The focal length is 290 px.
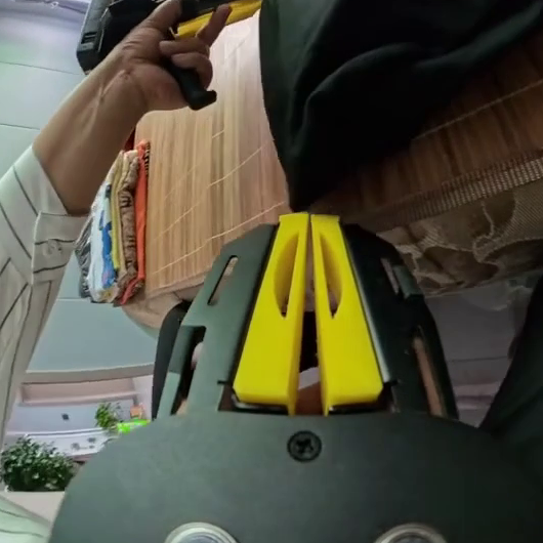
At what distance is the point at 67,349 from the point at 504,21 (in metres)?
2.48

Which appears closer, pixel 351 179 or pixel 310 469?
pixel 310 469

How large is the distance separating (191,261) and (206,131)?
8.68 inches

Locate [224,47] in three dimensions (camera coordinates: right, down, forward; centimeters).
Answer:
(-9.9, -39.5, 41.6)

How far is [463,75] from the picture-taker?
0.341 ft

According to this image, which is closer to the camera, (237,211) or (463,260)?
(463,260)

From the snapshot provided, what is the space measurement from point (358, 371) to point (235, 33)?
55.0cm

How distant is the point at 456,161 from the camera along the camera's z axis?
0.14 meters

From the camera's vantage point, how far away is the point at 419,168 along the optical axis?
16.1 cm

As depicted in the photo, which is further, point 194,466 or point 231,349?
point 231,349

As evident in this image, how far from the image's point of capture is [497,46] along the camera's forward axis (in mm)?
85

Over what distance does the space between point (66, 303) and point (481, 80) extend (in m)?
2.41

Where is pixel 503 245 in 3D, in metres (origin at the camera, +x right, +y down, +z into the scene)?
(0.165, -0.014, 0.161)

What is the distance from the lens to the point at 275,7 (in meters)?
0.23

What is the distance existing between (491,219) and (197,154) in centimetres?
46.3

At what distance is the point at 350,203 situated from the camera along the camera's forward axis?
203mm

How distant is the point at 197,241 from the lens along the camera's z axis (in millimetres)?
456

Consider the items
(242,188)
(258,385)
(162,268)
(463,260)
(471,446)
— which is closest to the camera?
(471,446)

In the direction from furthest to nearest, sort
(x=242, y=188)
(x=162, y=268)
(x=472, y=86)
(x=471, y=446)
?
1. (x=162, y=268)
2. (x=242, y=188)
3. (x=472, y=86)
4. (x=471, y=446)

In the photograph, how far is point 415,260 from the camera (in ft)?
0.67

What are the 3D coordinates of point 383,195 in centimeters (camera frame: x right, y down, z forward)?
(7.8, -5.3, 18.4)

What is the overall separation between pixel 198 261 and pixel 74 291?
78.20 inches

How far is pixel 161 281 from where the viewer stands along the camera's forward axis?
62.8cm
